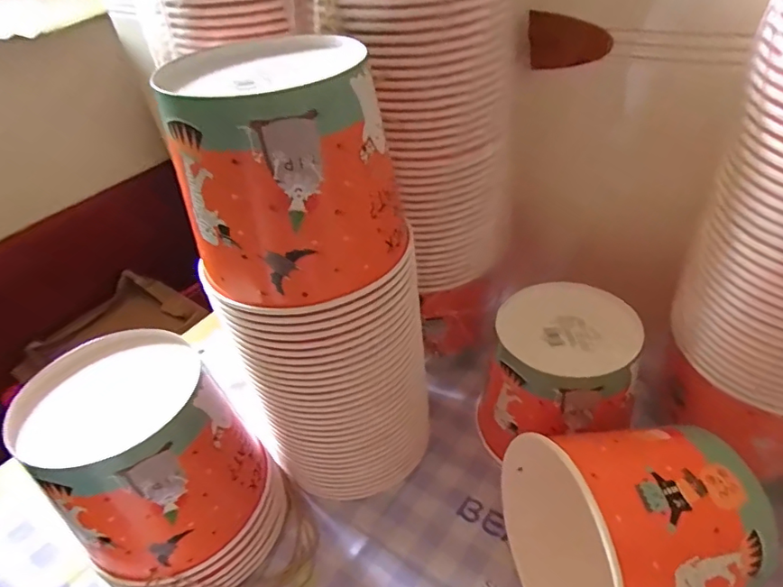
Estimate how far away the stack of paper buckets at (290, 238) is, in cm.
44.6
